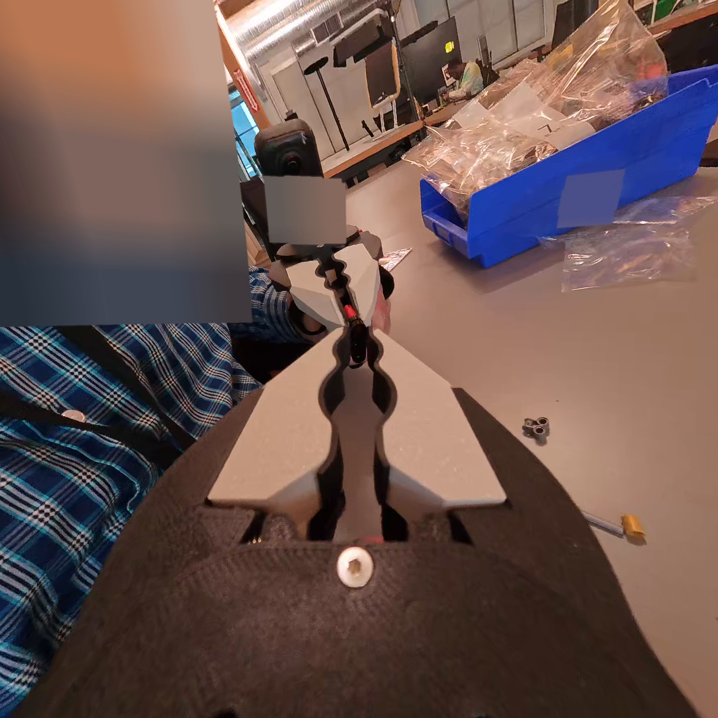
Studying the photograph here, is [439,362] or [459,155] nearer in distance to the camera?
[439,362]

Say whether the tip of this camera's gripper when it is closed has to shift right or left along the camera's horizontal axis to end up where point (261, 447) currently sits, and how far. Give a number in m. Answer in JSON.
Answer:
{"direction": "left", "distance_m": 0.025}

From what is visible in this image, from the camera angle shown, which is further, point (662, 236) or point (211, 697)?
point (662, 236)

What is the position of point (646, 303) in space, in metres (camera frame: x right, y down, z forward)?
(0.246, -0.048, 0.258)

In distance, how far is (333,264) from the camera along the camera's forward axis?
225 mm

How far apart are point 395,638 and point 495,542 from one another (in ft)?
0.08

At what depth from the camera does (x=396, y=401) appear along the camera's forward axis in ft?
0.30

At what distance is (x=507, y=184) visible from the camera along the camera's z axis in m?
0.34

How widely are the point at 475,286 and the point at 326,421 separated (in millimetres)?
362

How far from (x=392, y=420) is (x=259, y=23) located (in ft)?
22.12

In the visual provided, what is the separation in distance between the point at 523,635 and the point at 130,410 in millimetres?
233

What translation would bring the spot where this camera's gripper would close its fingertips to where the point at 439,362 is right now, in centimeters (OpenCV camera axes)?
(8.3, 1.8, 16.1)

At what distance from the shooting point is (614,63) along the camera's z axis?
0.35 m

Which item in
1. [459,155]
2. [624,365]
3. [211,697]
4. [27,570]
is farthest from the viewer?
[459,155]

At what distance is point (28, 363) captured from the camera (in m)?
0.16

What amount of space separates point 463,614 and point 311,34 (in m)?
7.24

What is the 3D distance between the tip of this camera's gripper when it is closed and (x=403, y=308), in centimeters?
28.7

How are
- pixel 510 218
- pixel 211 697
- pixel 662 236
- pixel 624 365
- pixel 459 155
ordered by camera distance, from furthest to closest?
pixel 459 155, pixel 510 218, pixel 662 236, pixel 624 365, pixel 211 697

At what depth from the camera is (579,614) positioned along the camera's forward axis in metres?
0.04

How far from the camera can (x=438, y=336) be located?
0.34 metres

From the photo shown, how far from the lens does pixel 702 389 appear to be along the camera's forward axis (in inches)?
7.54

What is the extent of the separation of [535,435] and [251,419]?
20.3 cm

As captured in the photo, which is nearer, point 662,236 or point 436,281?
point 662,236

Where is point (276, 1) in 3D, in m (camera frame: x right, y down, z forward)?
(-1.170, -5.052, 4.254)

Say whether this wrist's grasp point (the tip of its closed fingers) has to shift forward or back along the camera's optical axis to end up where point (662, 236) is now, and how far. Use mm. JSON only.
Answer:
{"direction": "forward", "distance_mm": 146}

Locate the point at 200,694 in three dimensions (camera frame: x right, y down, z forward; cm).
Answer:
(-2.0, 4.2, 3.8)

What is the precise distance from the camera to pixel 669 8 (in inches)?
56.56
